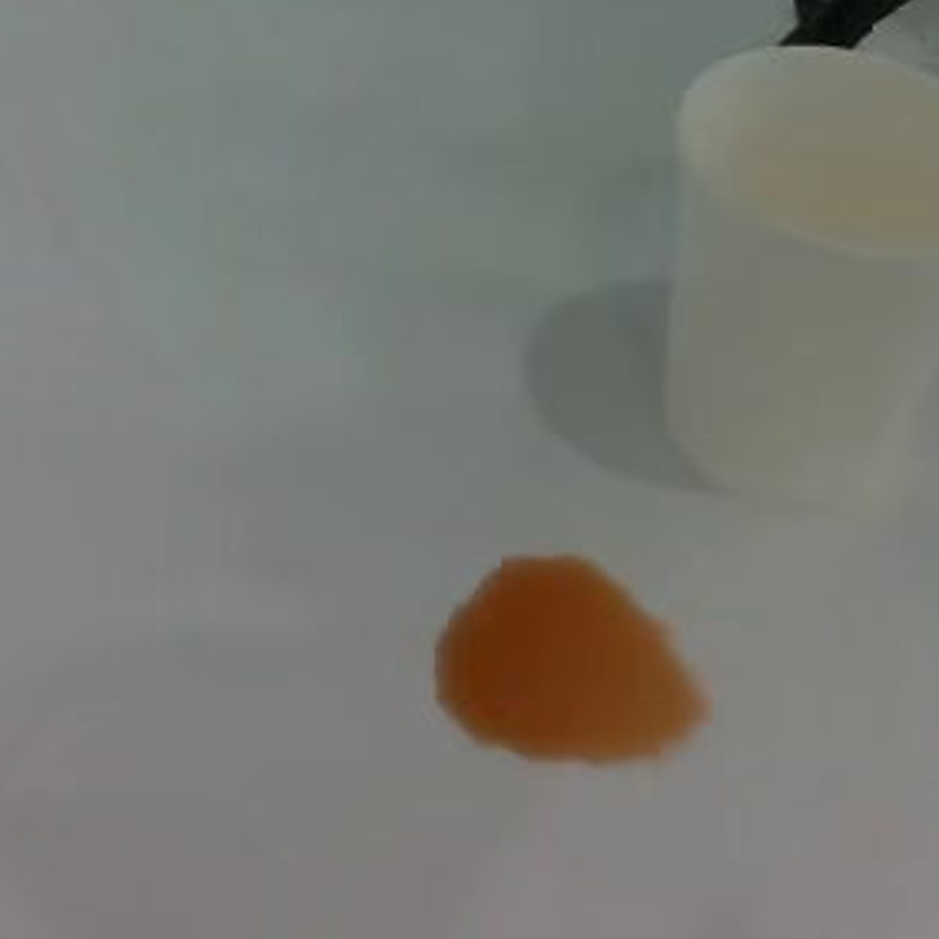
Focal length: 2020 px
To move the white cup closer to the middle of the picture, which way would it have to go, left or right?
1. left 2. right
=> 1
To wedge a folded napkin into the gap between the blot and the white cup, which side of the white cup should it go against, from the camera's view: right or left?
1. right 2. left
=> 2
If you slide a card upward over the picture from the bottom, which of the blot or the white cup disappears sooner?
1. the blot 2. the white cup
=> 1
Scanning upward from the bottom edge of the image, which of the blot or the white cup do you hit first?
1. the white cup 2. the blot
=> 2
